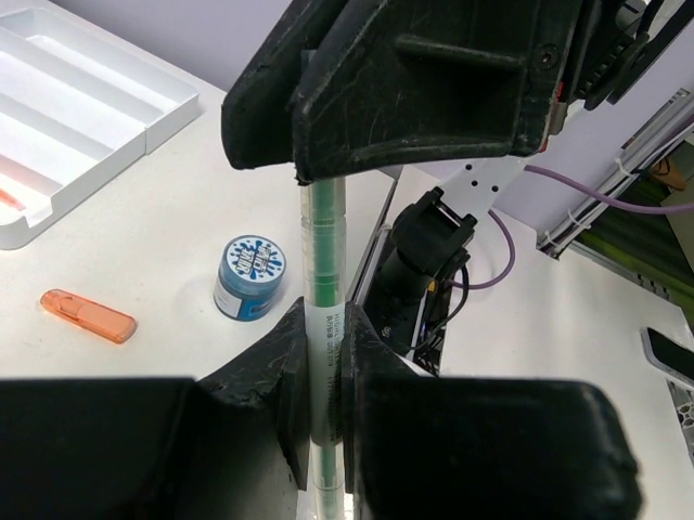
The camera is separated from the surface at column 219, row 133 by 64.1 cm.
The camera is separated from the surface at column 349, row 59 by 7.8 cm.
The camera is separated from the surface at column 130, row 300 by 42.4 cm.
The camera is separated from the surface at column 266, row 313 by 47.0 cm.
